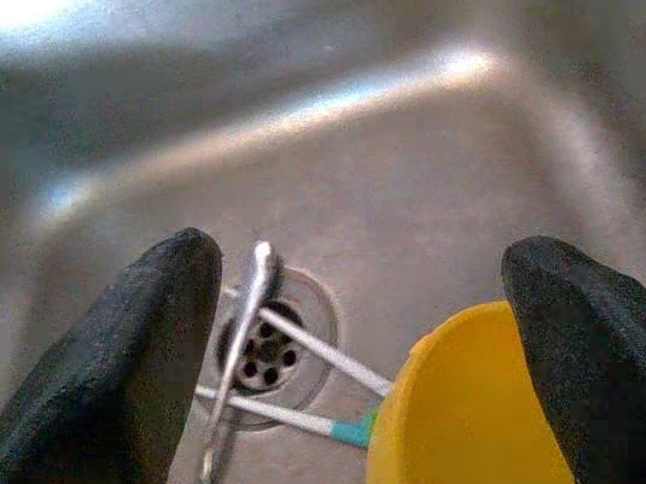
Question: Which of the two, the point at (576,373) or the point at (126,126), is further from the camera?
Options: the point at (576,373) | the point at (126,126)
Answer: the point at (126,126)

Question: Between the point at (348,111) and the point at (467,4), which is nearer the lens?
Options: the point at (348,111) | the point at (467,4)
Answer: the point at (467,4)

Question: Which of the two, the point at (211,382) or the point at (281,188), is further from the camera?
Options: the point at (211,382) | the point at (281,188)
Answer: the point at (281,188)

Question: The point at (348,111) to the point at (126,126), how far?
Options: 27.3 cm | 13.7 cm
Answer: 13.7 cm

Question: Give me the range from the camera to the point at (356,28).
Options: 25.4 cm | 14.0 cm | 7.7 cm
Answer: 25.4 cm

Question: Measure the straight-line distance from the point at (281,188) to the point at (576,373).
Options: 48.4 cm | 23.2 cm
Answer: 23.2 cm

